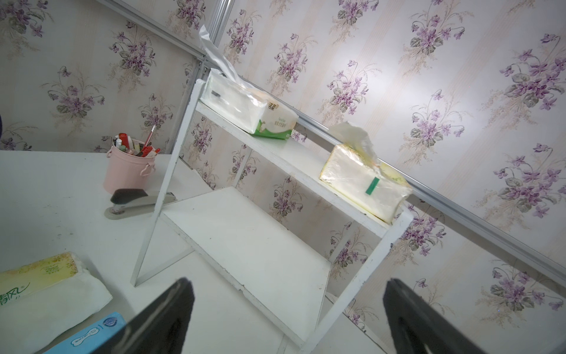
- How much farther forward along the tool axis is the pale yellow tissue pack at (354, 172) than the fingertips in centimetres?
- 13.8 cm
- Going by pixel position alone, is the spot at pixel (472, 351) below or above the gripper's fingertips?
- below
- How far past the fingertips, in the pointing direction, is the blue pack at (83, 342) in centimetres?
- 6.1 cm
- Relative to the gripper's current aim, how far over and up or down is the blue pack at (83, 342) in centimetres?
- 23.5 cm to the left, 17.6 cm down
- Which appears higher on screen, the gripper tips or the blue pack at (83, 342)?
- the gripper tips
